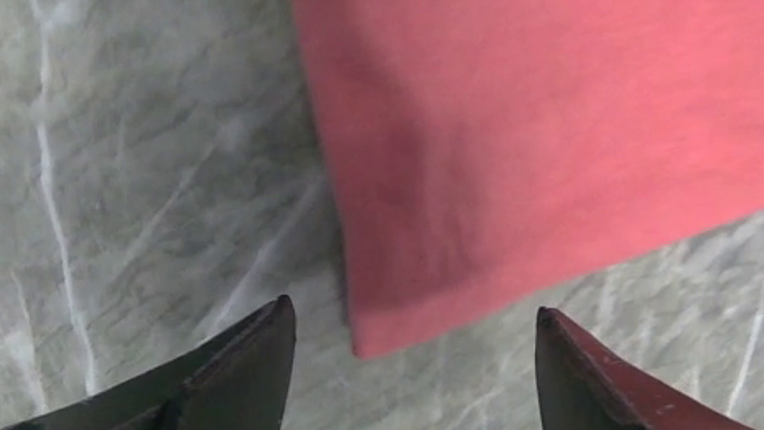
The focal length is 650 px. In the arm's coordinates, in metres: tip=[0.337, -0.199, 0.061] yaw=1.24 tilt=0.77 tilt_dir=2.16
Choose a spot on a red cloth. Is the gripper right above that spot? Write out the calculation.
Red cloth: at (585, 51)
Spot straight below the gripper: (350, 269)
Offset right in the picture ≈ 0.079 m
Offset up in the picture ≈ 0.058 m
Picture right, in the arm's axes = (cos(yaw), sin(yaw)) = (cos(1.24), sin(1.24)) = (0.325, 0.946)
Picture up, in the arm's axes = (-sin(yaw), cos(yaw)) = (-0.946, 0.325)
Move = offset right · picture right + offset up · picture up = 0.079 · (0.325, 0.946) + 0.058 · (-0.946, 0.325) = (-0.029, 0.094) m
Target = tip + move = (0.337, -0.199) + (-0.029, 0.094) = (0.308, -0.105) m
Length of the move = √((-0.029)² + 0.094²) = 0.098 m
Lined up (within 0.02 m)? 0.098 ≥ 0.02, so no
